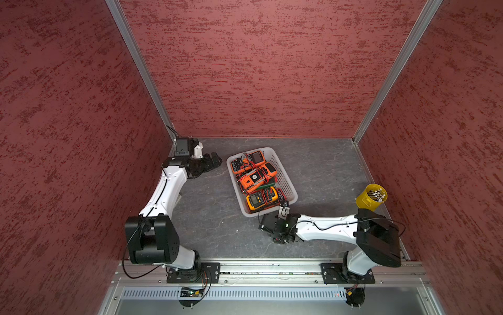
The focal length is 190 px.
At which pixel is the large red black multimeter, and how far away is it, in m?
(275, 196), 0.874 m
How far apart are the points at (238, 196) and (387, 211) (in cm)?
77.5
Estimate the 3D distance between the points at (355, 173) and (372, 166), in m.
0.133
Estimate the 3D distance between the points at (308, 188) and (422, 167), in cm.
48.2
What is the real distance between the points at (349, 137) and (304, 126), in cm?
33.4
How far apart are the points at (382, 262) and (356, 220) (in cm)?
11.7
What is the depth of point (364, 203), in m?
0.882
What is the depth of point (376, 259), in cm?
46.3
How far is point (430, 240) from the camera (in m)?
0.741
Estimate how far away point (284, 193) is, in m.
0.947
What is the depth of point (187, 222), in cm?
88.9
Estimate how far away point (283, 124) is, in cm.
118.5
